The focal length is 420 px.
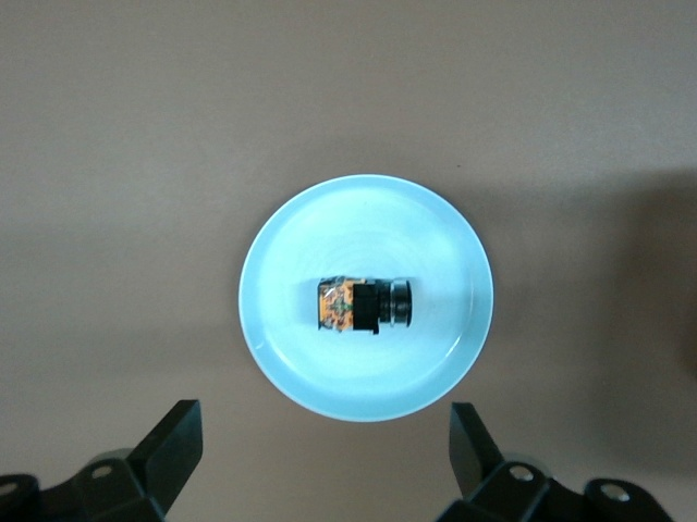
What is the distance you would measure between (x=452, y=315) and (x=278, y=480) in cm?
20.2

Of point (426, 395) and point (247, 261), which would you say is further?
point (426, 395)

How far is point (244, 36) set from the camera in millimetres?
296

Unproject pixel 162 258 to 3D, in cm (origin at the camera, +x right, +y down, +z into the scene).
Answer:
(-14.5, -0.6, 32.2)

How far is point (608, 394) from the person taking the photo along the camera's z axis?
348 mm

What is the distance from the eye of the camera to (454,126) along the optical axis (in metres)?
0.309

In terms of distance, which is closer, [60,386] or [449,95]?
[449,95]

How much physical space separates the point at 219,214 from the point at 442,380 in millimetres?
213

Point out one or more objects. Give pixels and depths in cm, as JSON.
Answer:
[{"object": "plate", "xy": [327, 222], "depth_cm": 31.1}, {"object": "switch", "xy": [364, 306], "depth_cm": 29.5}]

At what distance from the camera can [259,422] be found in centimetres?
34.6

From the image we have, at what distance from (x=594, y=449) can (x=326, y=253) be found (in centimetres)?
28.2

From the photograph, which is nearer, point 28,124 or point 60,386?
point 28,124

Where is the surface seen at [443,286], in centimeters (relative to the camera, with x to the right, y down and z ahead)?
(7.0, 1.6, 32.1)

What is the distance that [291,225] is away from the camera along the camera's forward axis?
0.309 meters

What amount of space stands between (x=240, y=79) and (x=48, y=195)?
6.59 inches

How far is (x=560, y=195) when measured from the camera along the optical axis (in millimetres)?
320

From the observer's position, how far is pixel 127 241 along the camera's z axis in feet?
1.047

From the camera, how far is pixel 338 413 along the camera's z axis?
327 millimetres
